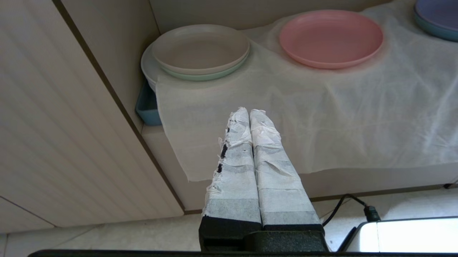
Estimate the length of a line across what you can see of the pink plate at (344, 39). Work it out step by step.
Real size ≈ 19.9 cm
Edges: (279, 39), (383, 39)
Size in pixels = 383 − 279 = 104 px
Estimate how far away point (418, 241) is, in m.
0.429
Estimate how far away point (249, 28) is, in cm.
64.5
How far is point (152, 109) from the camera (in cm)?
43.3
